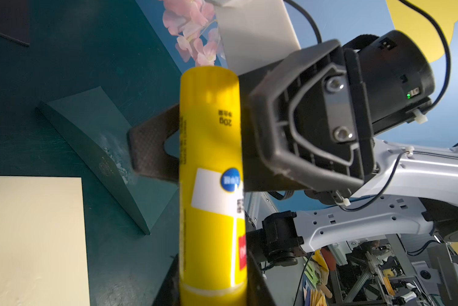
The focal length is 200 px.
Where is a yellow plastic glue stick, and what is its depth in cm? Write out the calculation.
Position in the image: (210, 161)
Edge pixels: (179, 186), (243, 185)
Size in pixels = sqrt((243 - 179)^2 + (186 - 185)^2) = 64 px
Real size: about 2.4 cm
Distance = focal length * real size / size in pixels = 200 * 2.4 / 64 = 7.5 cm
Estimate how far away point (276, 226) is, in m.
0.432
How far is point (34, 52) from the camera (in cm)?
27.9
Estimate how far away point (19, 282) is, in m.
0.184
